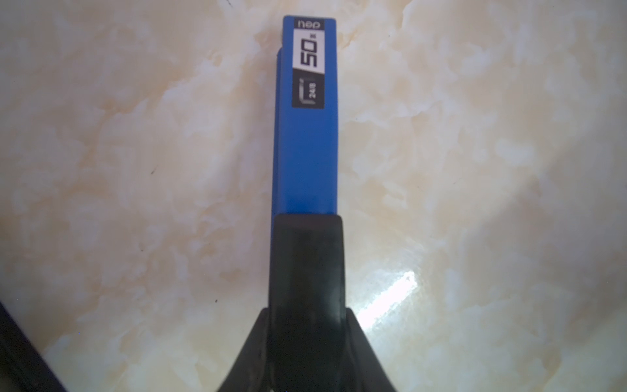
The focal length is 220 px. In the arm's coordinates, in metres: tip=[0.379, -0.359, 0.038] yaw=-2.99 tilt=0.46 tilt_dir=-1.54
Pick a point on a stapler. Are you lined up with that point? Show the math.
Stapler: pixel (305, 152)
Where the gripper would land: (303, 322)
Gap right in the picture ≈ 0.000 m
Gap up in the picture ≈ 0.066 m
Picture right, in the arm's axes = (cos(yaw), sin(yaw)) = (cos(-2.99), sin(-2.99)) = (-0.989, -0.151)
Picture up, in the arm's axes = (-sin(yaw), cos(yaw)) = (0.151, -0.989)
Move = gap right × picture right + gap up × picture up = 0.000 × (-0.989, -0.151) + 0.066 × (0.151, -0.989) = (0.010, -0.065) m
Goal = tip + move = (0.379, -0.359) + (0.010, -0.065) = (0.389, -0.424) m
Length of the move = √(0.010² + (-0.065)²) = 0.066 m
Lined up (within 0.02 m)? 0.066 ≥ 0.02, so no
